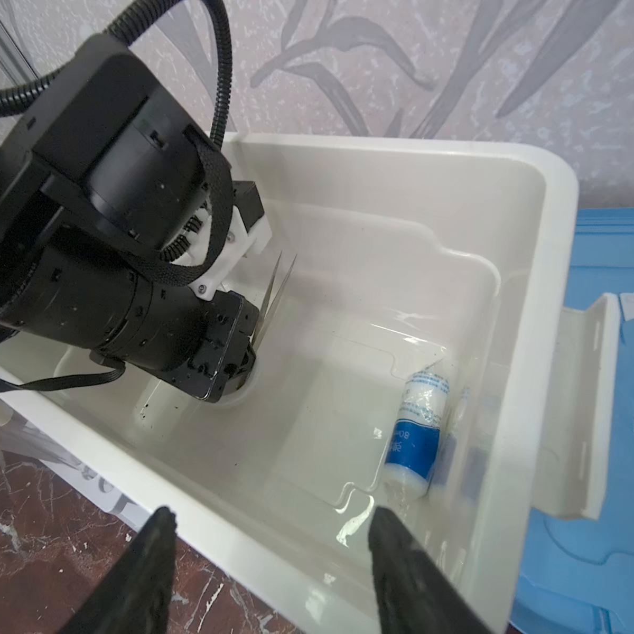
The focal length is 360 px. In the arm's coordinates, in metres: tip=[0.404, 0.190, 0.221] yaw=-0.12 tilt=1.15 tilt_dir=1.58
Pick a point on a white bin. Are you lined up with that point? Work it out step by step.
White bin: pixel (542, 182)
Going straight down, the gripper lands at: (297, 547)
Offset right in the image ~ 0.135 m
Offset up in the image ~ 0.141 m
Image right, in the arm's axes = (cos(yaw), sin(yaw)) = (cos(-0.12), sin(-0.12)) = (0.993, -0.120)
Image up, in the arm's axes = (-sin(yaw), cos(yaw)) = (0.120, 0.993)
Move = offset right * image right + offset up * image up = 0.135 * (0.993, -0.120) + 0.141 * (0.120, 0.993) = (0.151, 0.124) m
Goal = tip + move = (0.404, 0.190) + (0.151, 0.124) = (0.555, 0.314) m
Length of the move = sqrt(0.151**2 + 0.124**2) = 0.195 m
Lined up (within 0.02 m)? 0.195 >= 0.02, so no
